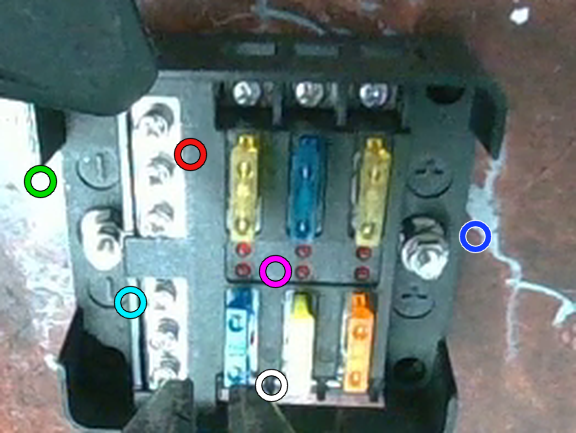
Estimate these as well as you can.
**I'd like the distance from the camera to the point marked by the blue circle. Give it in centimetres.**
20.6 cm

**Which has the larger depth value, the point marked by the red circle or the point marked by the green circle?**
the point marked by the green circle

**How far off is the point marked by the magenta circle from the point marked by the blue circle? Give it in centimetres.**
5.3 cm

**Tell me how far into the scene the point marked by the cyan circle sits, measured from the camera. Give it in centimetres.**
18.5 cm

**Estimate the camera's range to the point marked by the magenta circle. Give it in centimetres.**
18.1 cm

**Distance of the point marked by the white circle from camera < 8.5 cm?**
no

